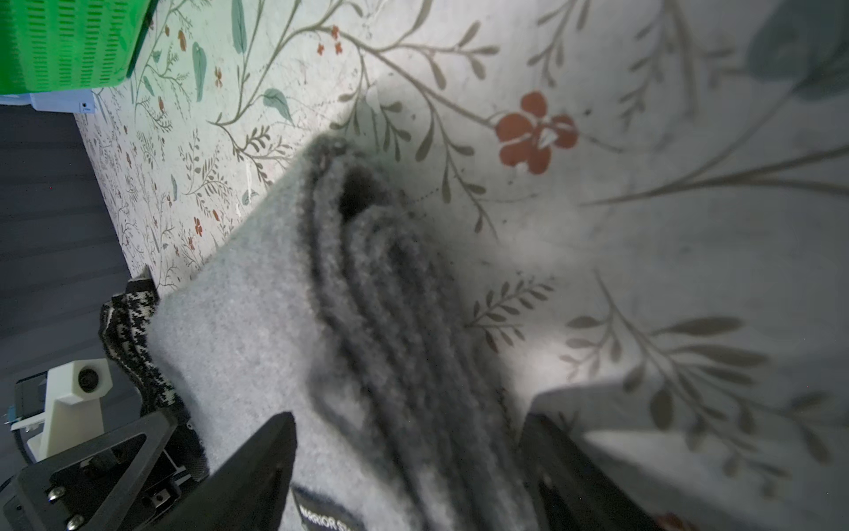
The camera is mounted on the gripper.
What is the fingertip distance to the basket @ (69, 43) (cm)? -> 31.6 cm
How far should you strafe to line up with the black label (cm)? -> left: 3.7 cm
